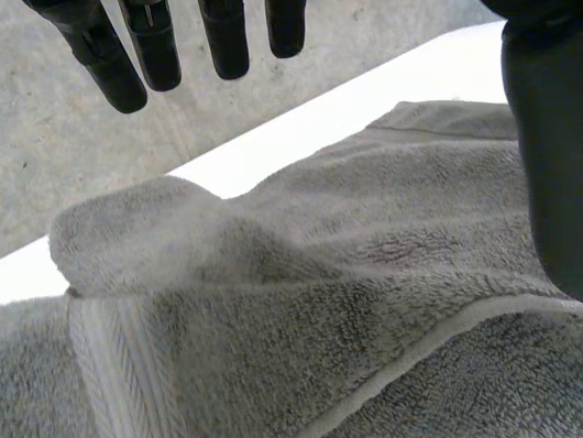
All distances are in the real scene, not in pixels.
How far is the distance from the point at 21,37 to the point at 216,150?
300 mm

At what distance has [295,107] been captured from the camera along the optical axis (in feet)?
2.589

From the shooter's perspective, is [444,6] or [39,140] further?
[444,6]

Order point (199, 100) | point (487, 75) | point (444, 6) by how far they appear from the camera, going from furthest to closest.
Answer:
point (444, 6), point (199, 100), point (487, 75)

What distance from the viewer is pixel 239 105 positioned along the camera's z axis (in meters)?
0.736

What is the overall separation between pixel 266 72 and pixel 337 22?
0.576 feet

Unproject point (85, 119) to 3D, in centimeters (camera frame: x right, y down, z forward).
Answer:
(-29.8, -14.4, 62.4)

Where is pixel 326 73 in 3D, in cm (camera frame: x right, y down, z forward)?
(6.5, -27.5, 80.9)

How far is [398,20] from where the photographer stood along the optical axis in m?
0.867

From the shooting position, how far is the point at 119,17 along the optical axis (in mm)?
619

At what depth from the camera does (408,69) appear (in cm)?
73.7

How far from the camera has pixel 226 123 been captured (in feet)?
2.400

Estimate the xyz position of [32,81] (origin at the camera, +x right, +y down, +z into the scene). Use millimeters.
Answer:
(-350, -185, 582)

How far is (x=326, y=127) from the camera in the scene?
1.939 ft

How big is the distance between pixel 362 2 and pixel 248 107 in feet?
1.024

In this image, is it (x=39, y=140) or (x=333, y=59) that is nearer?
(x=39, y=140)

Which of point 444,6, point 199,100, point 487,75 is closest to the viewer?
point 487,75

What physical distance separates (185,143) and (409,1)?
0.550 meters

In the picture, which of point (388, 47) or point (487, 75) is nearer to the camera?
point (487, 75)

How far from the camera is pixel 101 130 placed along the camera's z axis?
638 mm

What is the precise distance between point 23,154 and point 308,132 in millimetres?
394

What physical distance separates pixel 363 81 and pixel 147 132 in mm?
386

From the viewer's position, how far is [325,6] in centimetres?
77.7
